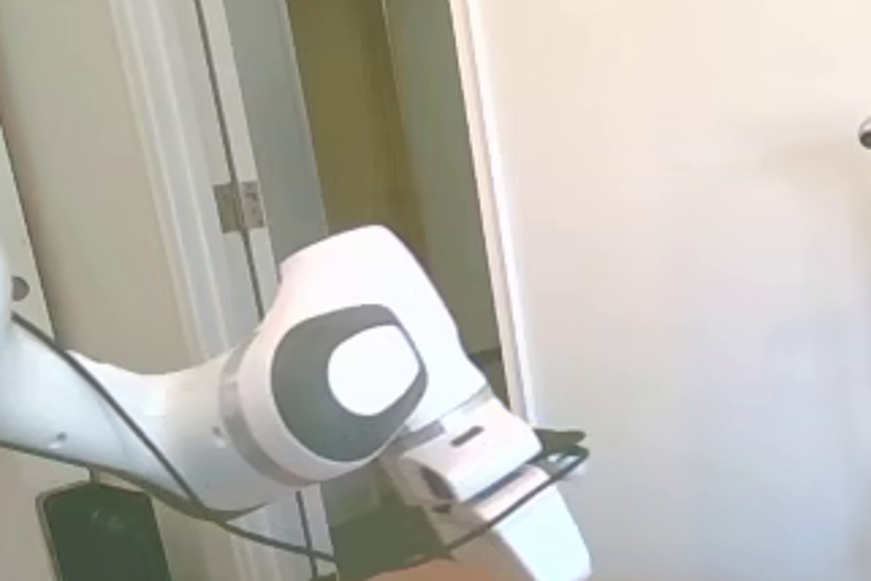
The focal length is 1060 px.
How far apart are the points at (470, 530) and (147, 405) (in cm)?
22.0
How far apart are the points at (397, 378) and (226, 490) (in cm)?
12.5
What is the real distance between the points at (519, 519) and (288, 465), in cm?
13.8
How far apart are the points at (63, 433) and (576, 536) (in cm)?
29.6
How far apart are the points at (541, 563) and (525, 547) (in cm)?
1.4
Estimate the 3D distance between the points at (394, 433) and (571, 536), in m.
0.123
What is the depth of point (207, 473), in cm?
62.9
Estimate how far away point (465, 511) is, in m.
0.659
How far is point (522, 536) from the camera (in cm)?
63.7
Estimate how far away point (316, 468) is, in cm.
59.8
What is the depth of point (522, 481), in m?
0.648
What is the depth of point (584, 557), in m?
0.650
